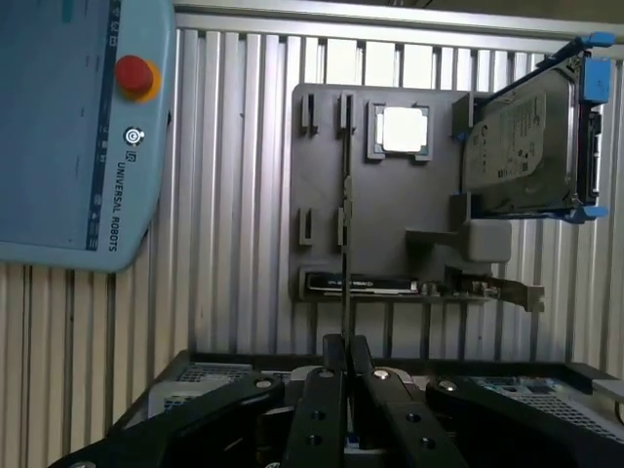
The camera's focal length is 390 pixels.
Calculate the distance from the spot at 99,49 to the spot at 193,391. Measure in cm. Around 30.0 centimeters
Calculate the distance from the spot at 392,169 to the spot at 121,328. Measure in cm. Around 31.2 centimeters
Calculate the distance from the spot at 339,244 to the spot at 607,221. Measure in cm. Around 29.9 centimeters
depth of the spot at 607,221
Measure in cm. Around 41.2 centimeters
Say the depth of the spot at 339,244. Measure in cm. Around 36.8 centimeters
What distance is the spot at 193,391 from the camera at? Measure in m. Around 0.246 meters
